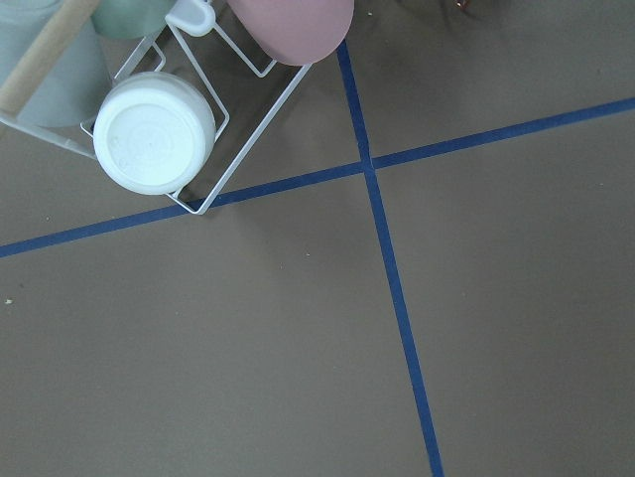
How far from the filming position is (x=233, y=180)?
1.342ft

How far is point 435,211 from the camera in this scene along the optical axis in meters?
0.397

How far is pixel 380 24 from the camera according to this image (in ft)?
1.315

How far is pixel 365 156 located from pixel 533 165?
0.466 feet

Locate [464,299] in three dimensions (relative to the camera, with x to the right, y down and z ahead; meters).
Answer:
(0.126, 0.050, 0.395)

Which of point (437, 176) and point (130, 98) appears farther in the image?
point (437, 176)

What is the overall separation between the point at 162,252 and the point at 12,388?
189 millimetres

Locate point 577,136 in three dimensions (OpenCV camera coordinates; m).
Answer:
(0.219, -0.088, 0.389)

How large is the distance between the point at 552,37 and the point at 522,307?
0.757 ft

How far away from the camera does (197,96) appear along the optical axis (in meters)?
0.290

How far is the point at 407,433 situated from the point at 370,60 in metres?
0.325

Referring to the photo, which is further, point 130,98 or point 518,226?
point 518,226

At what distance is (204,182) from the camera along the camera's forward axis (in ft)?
1.345

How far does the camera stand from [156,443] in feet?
1.358

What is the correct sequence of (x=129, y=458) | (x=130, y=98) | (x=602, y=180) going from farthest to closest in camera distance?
(x=129, y=458), (x=602, y=180), (x=130, y=98)

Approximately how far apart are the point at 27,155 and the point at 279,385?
0.310 metres

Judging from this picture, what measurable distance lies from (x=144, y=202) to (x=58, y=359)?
16.4cm

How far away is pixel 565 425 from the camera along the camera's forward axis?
15.34 inches

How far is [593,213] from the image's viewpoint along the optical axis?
1.273 ft

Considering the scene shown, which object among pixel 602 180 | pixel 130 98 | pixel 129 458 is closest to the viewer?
pixel 130 98

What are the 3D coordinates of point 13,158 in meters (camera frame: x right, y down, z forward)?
(-0.280, -0.076, 0.423)

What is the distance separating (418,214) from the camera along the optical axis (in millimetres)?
398
